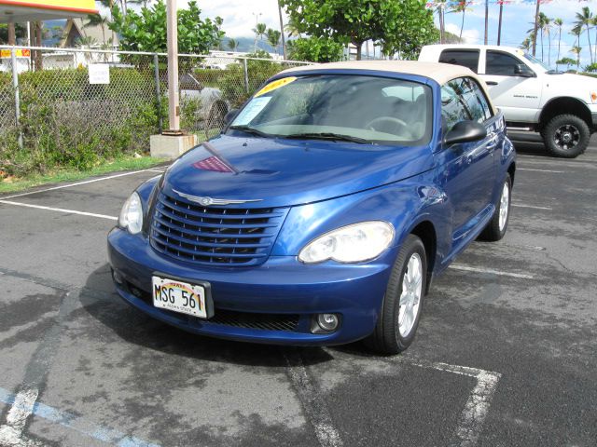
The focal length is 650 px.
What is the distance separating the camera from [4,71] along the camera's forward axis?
32.0 feet

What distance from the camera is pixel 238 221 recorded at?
3.36 meters

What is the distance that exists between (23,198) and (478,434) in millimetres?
6635

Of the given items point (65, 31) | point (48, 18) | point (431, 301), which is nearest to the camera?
point (431, 301)

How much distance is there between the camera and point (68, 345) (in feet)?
12.4

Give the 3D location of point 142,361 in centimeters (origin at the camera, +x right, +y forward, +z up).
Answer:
(-86, 358, -77)

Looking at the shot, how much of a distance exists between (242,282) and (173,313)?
0.56 metres

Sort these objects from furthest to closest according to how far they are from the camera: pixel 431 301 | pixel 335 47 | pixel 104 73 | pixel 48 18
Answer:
pixel 48 18 → pixel 335 47 → pixel 104 73 → pixel 431 301

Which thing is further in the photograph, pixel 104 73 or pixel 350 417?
pixel 104 73

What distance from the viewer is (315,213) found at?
11.0ft

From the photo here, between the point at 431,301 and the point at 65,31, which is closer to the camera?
the point at 431,301

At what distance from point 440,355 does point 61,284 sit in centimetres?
283

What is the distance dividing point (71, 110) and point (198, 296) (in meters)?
7.40

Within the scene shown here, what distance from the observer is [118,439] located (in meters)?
2.84

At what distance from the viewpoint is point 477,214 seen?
5168 mm

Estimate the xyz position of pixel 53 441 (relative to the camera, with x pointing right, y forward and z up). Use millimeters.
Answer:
(-1062, 2809, -948)

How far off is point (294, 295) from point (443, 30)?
49.7 m

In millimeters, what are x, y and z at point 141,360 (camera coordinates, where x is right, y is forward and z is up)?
(-872, 3596, -764)

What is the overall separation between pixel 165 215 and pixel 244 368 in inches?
37.6

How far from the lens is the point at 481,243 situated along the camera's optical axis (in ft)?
20.5

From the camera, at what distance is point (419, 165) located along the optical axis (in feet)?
13.0

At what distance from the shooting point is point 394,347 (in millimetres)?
3588

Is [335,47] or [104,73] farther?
[335,47]
